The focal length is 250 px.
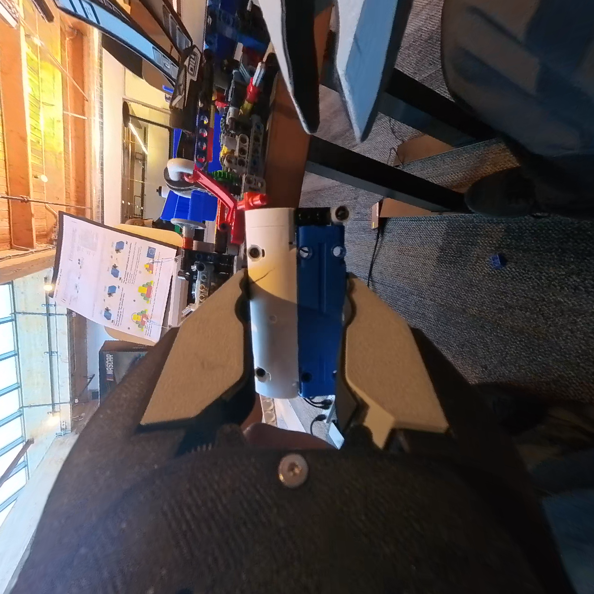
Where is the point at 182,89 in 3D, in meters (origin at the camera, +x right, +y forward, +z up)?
(-0.069, 0.151, 0.125)

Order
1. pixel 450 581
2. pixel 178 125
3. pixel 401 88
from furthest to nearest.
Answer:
pixel 401 88, pixel 178 125, pixel 450 581

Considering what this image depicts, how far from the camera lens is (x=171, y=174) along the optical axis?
17.3 cm

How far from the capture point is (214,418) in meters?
0.065

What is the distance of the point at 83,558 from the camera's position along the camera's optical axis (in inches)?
1.56

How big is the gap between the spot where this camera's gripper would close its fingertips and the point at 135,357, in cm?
82.6

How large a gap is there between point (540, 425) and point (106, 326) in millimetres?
1046

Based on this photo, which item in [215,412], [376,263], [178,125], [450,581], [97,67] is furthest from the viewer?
[97,67]

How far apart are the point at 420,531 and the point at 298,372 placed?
0.091 meters

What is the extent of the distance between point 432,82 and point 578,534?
1.176 m

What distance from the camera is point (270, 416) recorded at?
398 millimetres

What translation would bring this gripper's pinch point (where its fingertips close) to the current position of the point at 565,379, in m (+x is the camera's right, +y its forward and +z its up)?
(0.556, 0.364, -0.186)

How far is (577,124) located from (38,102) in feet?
24.863

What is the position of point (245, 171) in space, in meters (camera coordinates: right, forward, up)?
(-0.039, 0.189, 0.096)

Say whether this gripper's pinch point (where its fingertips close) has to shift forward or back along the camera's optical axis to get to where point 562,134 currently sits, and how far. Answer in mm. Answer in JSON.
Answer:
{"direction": "forward", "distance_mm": 66}

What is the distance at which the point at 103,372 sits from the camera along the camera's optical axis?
2.486 ft

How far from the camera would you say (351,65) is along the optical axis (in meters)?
0.082

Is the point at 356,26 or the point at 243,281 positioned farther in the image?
the point at 243,281

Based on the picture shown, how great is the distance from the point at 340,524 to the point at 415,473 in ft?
0.058

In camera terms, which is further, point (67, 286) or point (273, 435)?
point (67, 286)

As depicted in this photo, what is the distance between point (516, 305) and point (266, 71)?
72.0 centimetres

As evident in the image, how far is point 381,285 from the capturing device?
3.332 ft

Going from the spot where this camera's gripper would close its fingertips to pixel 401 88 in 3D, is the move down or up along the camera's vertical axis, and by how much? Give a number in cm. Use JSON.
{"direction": "up", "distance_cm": 45.8}

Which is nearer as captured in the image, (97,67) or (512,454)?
(512,454)

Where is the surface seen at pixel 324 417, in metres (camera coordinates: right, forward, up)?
(0.134, 1.221, -0.589)

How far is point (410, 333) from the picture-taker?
90 millimetres

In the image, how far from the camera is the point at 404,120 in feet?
2.141
